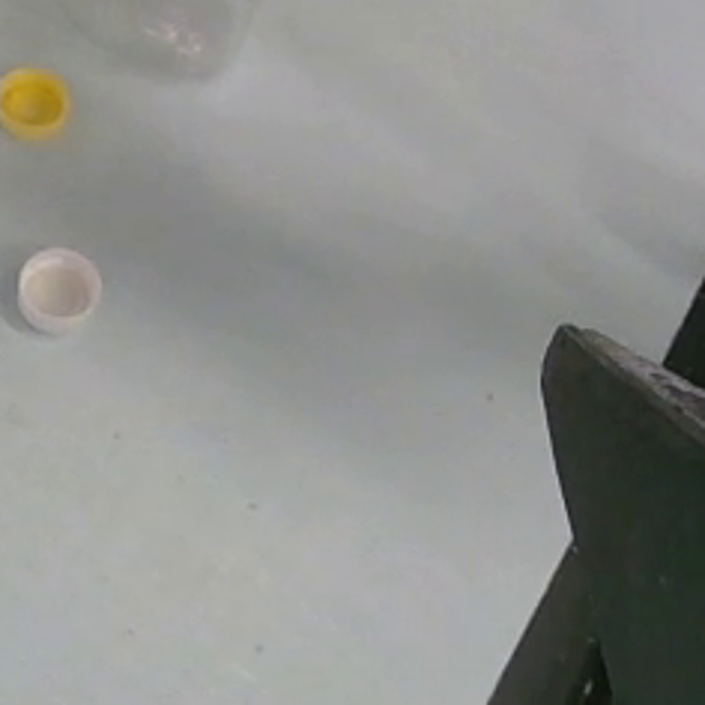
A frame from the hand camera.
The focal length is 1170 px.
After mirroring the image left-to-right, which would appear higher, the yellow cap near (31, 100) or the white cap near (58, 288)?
the yellow cap
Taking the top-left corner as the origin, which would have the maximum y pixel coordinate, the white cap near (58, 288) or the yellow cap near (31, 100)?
the white cap
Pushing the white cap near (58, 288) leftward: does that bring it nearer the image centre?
no
